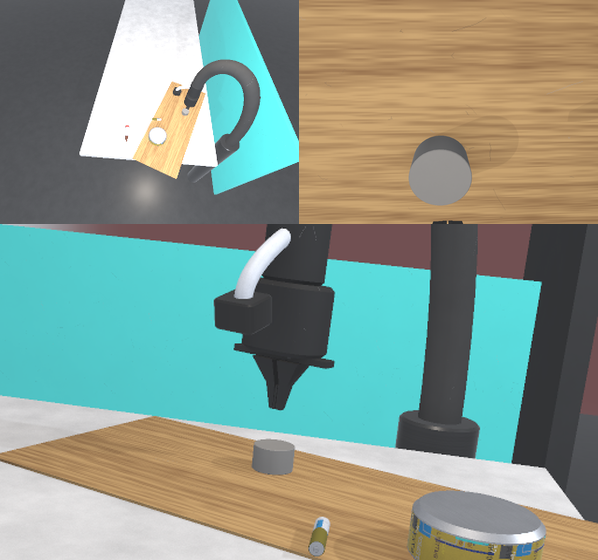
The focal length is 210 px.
viewer distance to the cylinder at pixel (440, 171) (metres): 0.115
nearest to cam (the point at (503, 192)|the point at (351, 35)): point at (351, 35)
distance from the cylinder at pixel (440, 171) to the point at (486, 60) (metres): 0.070
